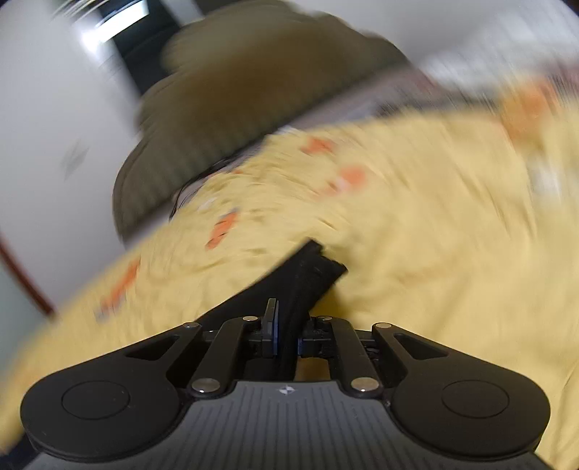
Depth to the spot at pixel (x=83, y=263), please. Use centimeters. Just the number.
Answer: 110.9
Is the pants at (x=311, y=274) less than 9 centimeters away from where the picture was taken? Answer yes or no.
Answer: no
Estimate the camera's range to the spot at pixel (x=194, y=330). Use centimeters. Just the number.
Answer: 8.5
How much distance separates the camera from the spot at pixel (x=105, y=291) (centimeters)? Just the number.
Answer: 40.2
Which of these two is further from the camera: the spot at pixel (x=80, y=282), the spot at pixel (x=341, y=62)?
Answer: spot at pixel (x=341, y=62)
